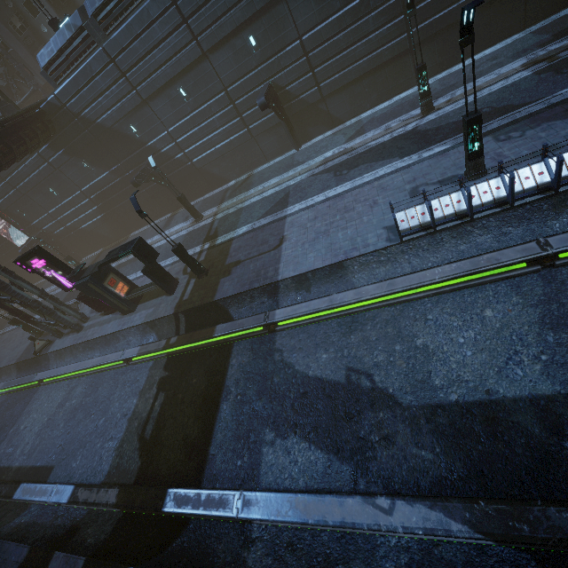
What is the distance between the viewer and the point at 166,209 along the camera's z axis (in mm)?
28797

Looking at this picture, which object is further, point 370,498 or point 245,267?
point 245,267

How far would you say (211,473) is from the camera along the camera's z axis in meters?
10.1

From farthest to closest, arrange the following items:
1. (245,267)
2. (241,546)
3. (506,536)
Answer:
1. (245,267)
2. (241,546)
3. (506,536)

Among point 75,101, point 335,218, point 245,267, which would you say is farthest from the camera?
point 75,101

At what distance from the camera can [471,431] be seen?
732cm

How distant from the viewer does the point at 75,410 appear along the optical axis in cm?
1683

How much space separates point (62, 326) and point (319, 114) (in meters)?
24.6

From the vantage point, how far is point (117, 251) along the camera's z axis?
15.9m

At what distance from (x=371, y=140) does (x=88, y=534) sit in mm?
23268

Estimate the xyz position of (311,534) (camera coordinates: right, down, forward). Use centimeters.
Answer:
(72, 666, 755)

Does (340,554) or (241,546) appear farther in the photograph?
(241,546)

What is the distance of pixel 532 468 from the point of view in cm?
640

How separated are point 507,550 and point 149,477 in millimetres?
11539

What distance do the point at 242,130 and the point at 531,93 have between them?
1780 centimetres

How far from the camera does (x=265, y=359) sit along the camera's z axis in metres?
12.2

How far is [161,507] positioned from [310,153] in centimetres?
2158

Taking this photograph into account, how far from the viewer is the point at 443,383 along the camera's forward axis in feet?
27.3

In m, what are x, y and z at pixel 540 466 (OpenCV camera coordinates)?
(5.74, 4.09, 6.37)

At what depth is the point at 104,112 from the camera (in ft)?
73.1

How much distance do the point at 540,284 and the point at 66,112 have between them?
31710 mm

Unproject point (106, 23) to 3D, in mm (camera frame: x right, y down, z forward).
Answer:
(-11592, -17054, 18594)

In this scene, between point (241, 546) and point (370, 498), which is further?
point (241, 546)
